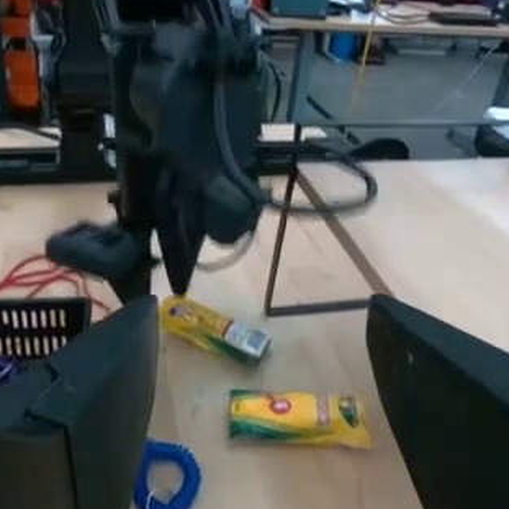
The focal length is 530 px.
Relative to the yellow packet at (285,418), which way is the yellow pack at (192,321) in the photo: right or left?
left
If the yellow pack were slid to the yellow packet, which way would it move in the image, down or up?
down
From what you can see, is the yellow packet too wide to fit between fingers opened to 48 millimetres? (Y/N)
N
